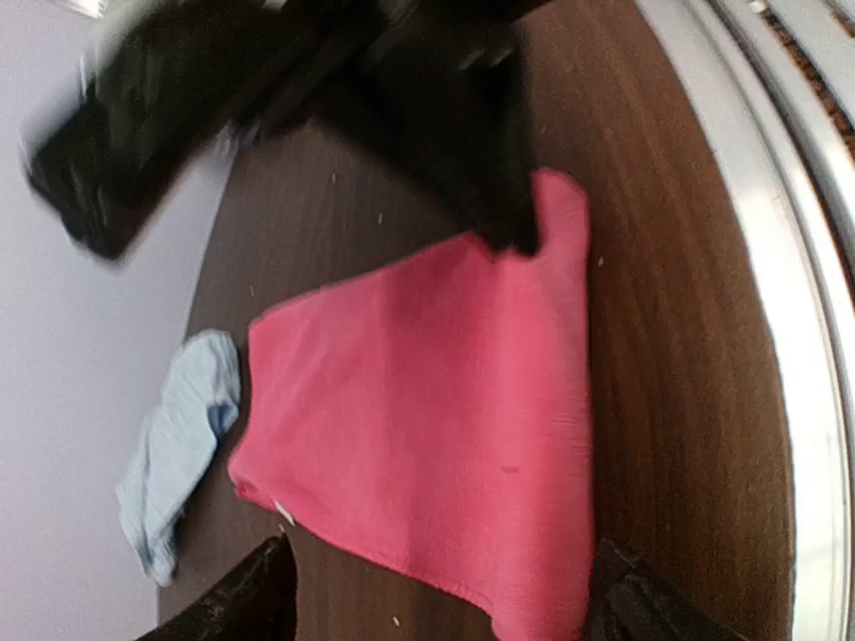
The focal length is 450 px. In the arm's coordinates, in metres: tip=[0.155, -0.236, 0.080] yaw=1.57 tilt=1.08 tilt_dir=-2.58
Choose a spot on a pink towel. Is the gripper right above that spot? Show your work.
Pink towel: pixel (420, 428)
Where the gripper would land: (541, 554)
Offset right in the image: about -0.073 m
Offset up in the image: about 0.053 m
Image right, in the arm's axes = (cos(yaw), sin(yaw)) = (cos(1.57), sin(1.57)) = (0.001, 1.000)
Image up, in the arm's axes = (-sin(yaw), cos(yaw)) = (-1.000, 0.001)
Move = offset right * image right + offset up * image up = -0.073 * (0.001, 1.000) + 0.053 * (-1.000, 0.001) = (-0.053, -0.073) m
Target = tip + move = (0.155, -0.236) + (-0.053, -0.073) = (0.102, -0.309) m
Distance to move = sqrt((-0.053)^2 + (-0.073)^2) = 0.090 m
Lined up (within 0.02 m)? 0.090 >= 0.02, so no
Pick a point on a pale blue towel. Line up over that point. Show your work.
Pale blue towel: pixel (201, 397)
Where the gripper would land: (541, 554)
Offset right in the image: about -0.336 m
Offset up in the image: about 0.108 m
Image right, in the arm's axes = (cos(yaw), sin(yaw)) = (cos(1.57), sin(1.57)) = (0.001, 1.000)
Image up, in the arm's axes = (-sin(yaw), cos(yaw)) = (-1.000, 0.001)
Move = offset right * image right + offset up * image up = -0.336 * (0.001, 1.000) + 0.108 * (-1.000, 0.001) = (-0.108, -0.336) m
Target = tip + move = (0.155, -0.236) + (-0.108, -0.336) = (0.047, -0.572) m
Distance to move = sqrt((-0.108)^2 + (-0.336)^2) = 0.353 m
Already lined up (within 0.02 m)? 0.353 >= 0.02, so no
